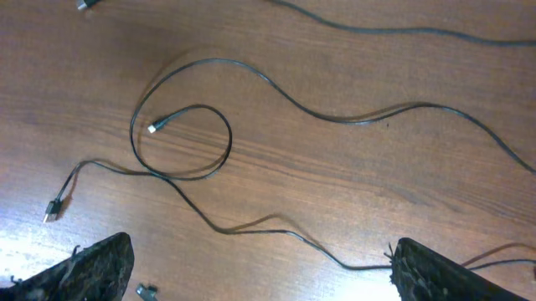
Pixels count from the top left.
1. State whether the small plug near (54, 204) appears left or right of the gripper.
Left
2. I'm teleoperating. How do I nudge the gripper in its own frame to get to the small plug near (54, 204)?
Left by 282 mm; down by 144 mm; forward by 222 mm
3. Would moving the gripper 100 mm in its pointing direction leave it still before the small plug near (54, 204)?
Yes
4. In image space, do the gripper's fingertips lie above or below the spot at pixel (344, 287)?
Above
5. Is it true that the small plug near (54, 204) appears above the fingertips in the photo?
Yes
